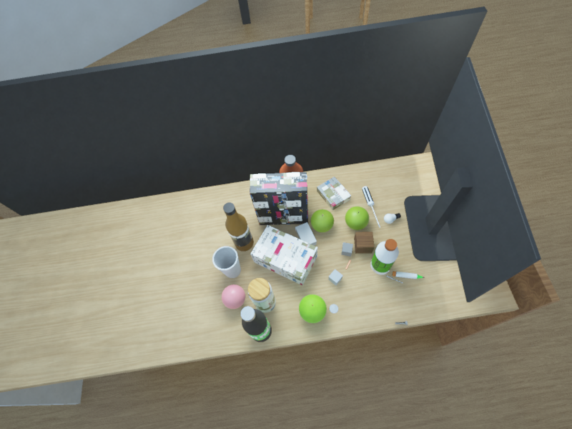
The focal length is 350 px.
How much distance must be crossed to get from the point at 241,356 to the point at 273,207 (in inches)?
36.65

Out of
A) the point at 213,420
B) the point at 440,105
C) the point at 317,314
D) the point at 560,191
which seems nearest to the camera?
the point at 317,314

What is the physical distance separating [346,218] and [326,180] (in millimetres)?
181

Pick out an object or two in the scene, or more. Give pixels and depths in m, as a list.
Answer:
- cube (364, 242): 1.031 m
- bottle (256, 324): 0.825 m
- cup (226, 261): 1.054 m

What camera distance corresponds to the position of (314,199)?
3.820ft

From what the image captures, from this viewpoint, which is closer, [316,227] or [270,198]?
[270,198]

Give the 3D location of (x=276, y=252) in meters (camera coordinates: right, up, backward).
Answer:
(-0.028, -0.109, -1.012)

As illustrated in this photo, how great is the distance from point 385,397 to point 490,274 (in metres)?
1.008

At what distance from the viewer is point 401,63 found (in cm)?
103.3

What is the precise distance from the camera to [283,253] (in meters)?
1.009

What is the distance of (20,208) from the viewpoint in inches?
55.10

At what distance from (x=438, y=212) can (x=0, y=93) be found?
1.216 m

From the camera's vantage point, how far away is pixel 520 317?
64.60 inches

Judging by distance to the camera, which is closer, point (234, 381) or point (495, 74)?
point (234, 381)

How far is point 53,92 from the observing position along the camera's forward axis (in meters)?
0.953

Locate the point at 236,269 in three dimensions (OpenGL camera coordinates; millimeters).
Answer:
(-141, -157, -1007)

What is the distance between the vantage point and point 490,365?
155.9cm

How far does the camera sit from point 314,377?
1.582 metres
